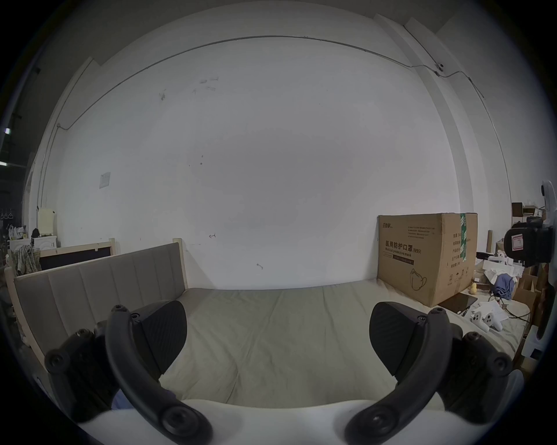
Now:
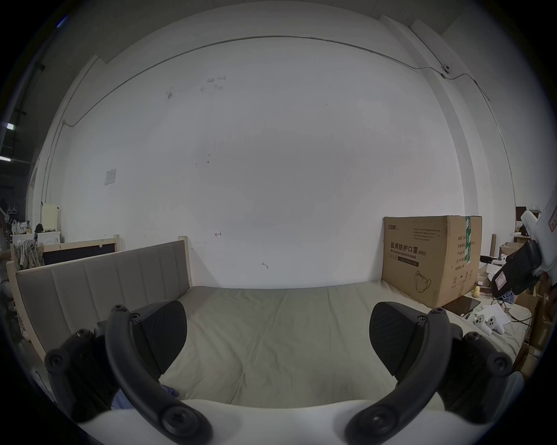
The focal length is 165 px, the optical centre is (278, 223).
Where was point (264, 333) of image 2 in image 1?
[259, 334]
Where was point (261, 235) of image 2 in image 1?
[255, 235]
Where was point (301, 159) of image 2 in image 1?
[294, 159]
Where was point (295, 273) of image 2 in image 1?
[290, 274]
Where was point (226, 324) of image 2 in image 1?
[221, 326]
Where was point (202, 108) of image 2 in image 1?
[195, 110]
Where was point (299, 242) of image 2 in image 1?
[293, 242]
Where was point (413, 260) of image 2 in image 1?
[408, 258]
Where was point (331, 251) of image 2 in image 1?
[325, 251]
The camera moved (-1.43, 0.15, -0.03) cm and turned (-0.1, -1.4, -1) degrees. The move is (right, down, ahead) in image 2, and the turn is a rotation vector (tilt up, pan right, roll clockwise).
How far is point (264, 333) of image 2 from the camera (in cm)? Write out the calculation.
In image 1: (259, 334)
Lens distortion: too large to triangulate
Estimated depth ~ 59.3 cm
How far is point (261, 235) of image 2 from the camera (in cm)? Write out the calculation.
In image 1: (255, 235)
Lens distortion: small
With the camera's turn undone = (255, 235) rotated by (0.1, 1.4, 1) degrees = (259, 234)
Disparity in x = 259 - 261 = -2 px, too small to triangulate
Estimated depth ~ 113.0 cm
